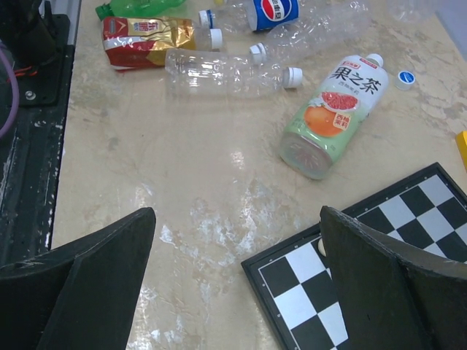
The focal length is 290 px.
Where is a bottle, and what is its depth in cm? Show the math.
Position in the image: (317, 136)
Opposite edges: (314, 94), (357, 128)
Size in pixels = √((357 - 314)² + (128 - 94)²) = 55 px
Real size ≈ 7.1 cm
Distance from the camera = focal length × real size / size in pixels = 290 × 7.1 / 55 = 37.4 cm
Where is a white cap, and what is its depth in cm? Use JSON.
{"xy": [216, 33], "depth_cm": 46.5}
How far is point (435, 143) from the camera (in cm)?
44.6
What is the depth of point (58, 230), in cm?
35.7
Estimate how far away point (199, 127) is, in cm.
43.3
